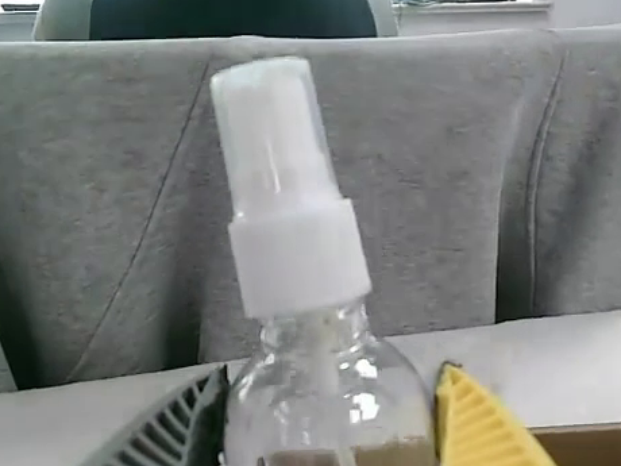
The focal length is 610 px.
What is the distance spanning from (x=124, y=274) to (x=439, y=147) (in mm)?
213

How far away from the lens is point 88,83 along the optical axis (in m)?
0.335

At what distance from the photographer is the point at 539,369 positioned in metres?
0.397

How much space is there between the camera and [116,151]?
350mm

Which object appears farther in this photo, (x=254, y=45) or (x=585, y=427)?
(x=254, y=45)

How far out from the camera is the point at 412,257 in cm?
41.5

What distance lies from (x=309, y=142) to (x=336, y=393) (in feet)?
0.142

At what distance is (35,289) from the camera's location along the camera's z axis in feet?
1.235

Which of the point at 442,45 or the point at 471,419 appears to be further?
the point at 442,45

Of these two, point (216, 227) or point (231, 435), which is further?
point (216, 227)

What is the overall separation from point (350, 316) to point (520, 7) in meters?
2.754

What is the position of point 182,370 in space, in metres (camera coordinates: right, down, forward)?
(-0.084, 0.091, 0.396)

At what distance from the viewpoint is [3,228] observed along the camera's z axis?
0.361 meters

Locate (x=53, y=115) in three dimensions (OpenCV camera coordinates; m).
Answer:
(-0.142, -0.065, 0.338)

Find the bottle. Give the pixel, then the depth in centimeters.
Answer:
(316, 431), 10.3 centimeters

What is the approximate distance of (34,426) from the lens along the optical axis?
0.348 metres

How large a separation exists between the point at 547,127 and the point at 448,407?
348mm

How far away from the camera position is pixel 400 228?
0.405 m
